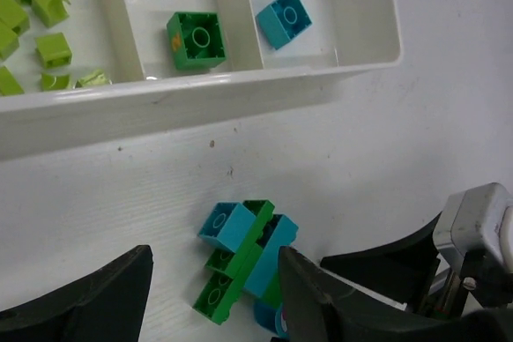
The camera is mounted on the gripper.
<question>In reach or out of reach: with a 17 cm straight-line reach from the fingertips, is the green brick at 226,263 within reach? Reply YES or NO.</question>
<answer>YES</answer>
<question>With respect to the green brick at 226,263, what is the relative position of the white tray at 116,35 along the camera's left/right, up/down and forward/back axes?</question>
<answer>left 6.9 cm, up 14.8 cm and back 3.1 cm</answer>
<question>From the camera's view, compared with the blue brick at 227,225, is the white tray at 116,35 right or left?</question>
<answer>left</answer>
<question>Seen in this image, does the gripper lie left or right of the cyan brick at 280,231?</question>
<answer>left</answer>
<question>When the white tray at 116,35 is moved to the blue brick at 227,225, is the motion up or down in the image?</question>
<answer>down</answer>
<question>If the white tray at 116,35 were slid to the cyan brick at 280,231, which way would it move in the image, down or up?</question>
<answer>down</answer>
